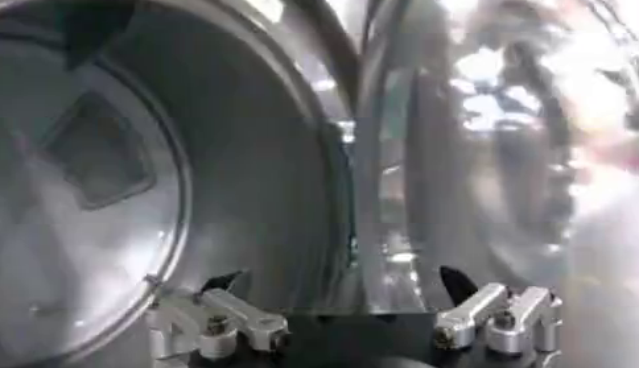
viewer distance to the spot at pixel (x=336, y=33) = 521 millimeters.
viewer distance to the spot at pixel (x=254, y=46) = 488 millimeters.
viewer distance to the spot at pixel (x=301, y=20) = 517 millimeters.
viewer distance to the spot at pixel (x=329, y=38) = 524 millimeters.
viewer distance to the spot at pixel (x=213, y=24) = 466 millimeters.
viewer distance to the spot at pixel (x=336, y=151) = 524 millimeters.
